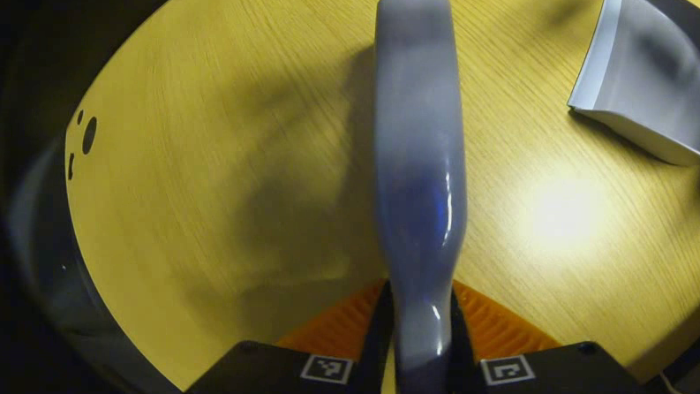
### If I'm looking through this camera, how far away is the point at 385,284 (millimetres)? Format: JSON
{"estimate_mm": 128}

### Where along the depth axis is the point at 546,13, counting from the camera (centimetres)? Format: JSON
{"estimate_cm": 11.2}

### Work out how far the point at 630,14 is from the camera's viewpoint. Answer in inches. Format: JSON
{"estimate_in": 3.5}

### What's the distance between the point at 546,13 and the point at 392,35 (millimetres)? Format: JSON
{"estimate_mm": 129}

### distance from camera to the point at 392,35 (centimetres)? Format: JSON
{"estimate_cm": 9.0}

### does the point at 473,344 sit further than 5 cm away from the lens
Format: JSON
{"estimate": true}

